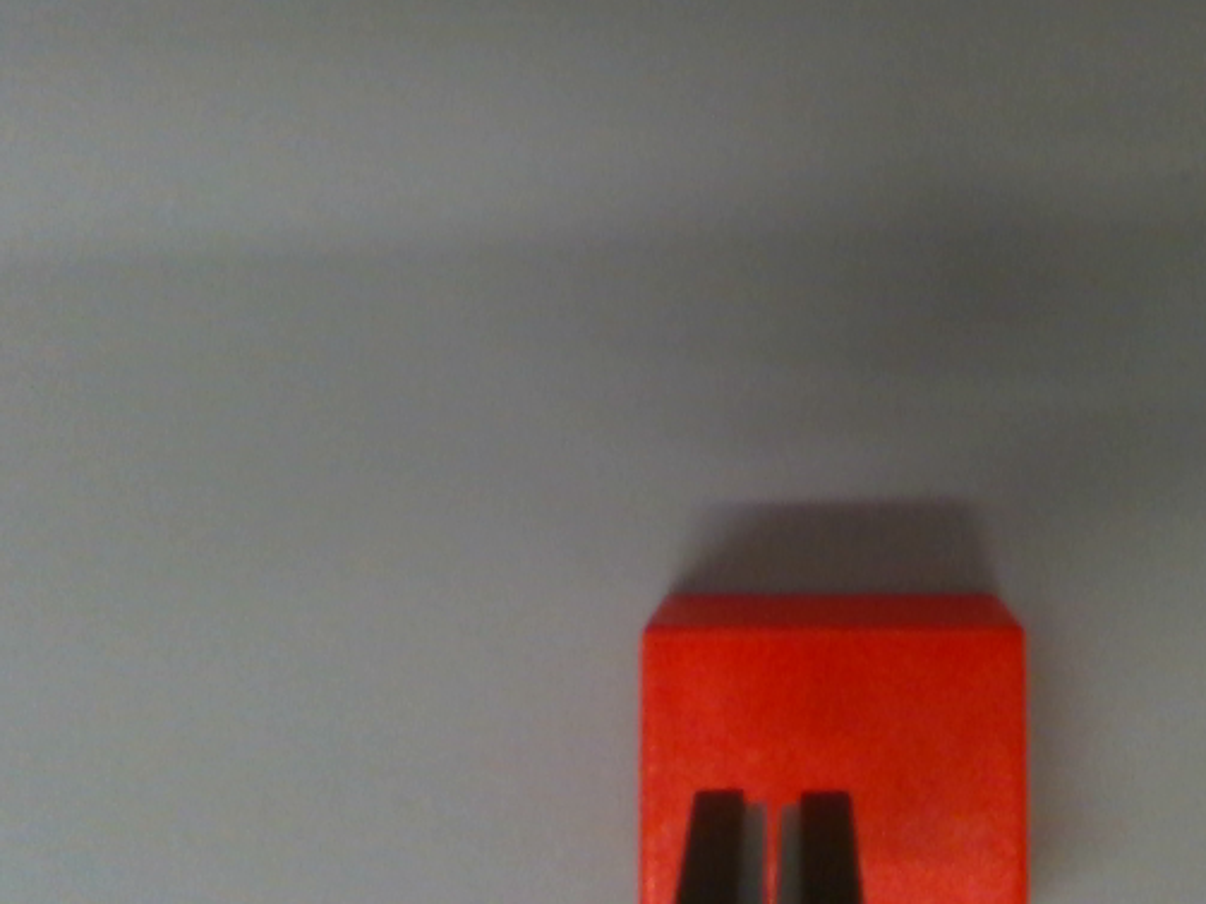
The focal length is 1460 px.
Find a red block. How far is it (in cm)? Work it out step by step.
Location: (876, 698)
Endpoints: (643, 749), (1024, 749)
Size in the image = 1024 - 643 = 381 px
Real size ≈ 4.4 cm
Depth = focal length · real size / size in the image = 1460 · 4.4 / 381 = 16.9 cm
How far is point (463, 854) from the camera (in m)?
0.189
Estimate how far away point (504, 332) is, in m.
0.189
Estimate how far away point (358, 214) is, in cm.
18.9
